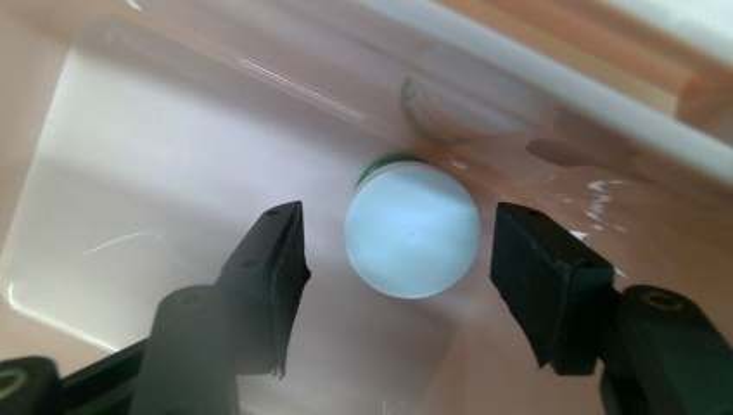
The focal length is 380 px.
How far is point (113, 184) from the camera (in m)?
0.164
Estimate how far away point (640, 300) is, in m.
0.066
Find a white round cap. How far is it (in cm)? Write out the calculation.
Pixel: (412, 230)
Endpoints: (412, 161), (412, 298)
Span in the image = 298 - 161 = 137 px
Real span ≈ 4.1 cm
Depth = focal length × real span / span in the image = 380 × 4.1 / 137 = 11.4 cm
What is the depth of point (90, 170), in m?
0.164
